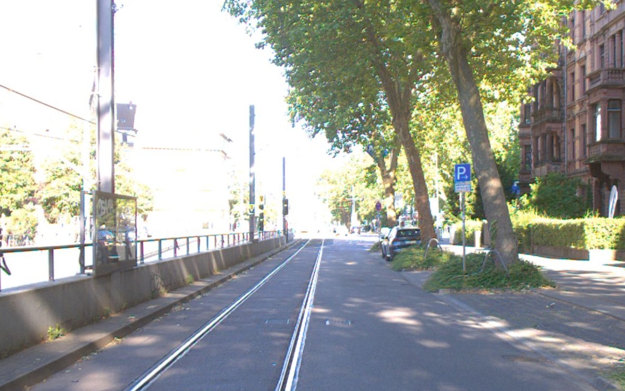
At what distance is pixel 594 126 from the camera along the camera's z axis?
5217 centimetres

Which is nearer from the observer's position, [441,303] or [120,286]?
[120,286]

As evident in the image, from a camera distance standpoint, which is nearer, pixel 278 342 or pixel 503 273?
pixel 278 342

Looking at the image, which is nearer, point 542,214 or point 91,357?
point 91,357

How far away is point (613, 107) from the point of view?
171 feet

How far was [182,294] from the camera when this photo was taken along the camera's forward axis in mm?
19332

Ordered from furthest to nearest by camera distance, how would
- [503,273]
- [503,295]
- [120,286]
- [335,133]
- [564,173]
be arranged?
[335,133] → [564,173] → [503,273] → [503,295] → [120,286]

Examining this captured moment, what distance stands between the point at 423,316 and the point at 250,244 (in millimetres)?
25708

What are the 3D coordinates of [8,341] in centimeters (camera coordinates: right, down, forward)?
(-322, 148, 997)

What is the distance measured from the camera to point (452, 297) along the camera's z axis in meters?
20.4

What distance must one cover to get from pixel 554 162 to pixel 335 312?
4923 centimetres

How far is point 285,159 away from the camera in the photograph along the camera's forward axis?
79.3 m

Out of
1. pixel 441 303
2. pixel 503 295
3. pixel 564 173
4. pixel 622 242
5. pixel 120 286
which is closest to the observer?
pixel 120 286

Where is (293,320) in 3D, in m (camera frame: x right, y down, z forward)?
(-0.31, 1.92, 15.10)

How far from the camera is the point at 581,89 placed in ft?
193

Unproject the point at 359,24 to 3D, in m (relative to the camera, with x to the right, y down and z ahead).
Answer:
(1.88, -6.47, 37.08)

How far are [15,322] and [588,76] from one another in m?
46.8

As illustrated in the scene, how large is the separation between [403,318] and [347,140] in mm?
49403

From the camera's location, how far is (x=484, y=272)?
72.5 feet

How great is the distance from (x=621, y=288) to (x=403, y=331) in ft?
27.6

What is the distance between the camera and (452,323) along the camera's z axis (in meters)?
15.0

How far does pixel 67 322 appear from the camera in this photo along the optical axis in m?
12.2

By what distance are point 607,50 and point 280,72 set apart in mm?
23212
